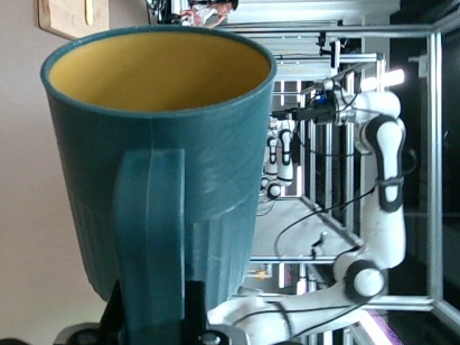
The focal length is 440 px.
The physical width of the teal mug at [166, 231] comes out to 6.6 centimeters.
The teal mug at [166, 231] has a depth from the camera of 10.8 centimeters.
